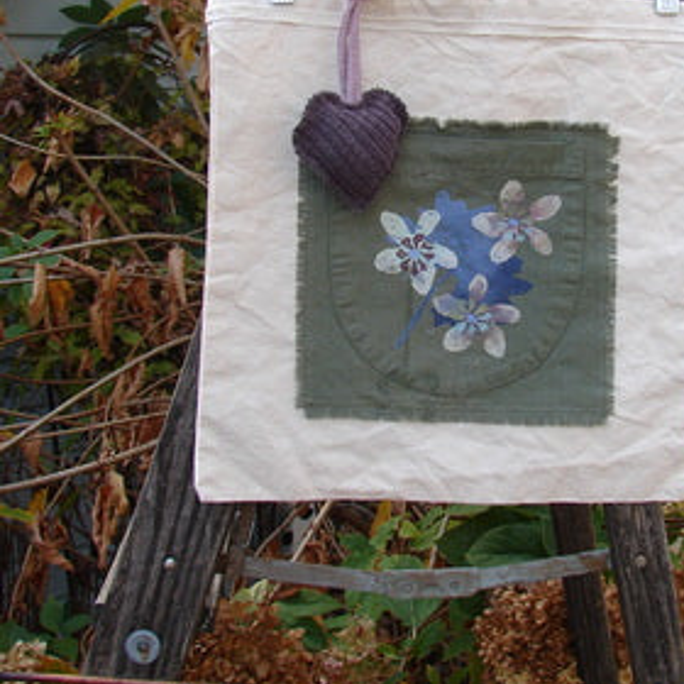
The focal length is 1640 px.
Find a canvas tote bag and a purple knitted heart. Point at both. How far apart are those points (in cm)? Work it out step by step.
Canvas tote bag: pixel (460, 230), depth ≈ 120.1 cm
Purple knitted heart: pixel (352, 142), depth ≈ 113.8 cm
Gap in the image plane ≈ 9.6 cm
Depth gap = 120.1 − 113.8 = 6.3 cm
Straight-line distance = √(gap in the image plane² + depth gap²) = √(9.6² + 6.3²) = 11.5 cm
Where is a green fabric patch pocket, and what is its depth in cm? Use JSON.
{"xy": [465, 282], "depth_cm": 120.6}
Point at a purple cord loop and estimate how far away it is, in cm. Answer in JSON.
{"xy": [352, 37], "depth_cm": 115.5}
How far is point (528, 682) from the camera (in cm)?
157.4
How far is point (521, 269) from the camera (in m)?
1.210
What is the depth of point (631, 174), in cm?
121.4
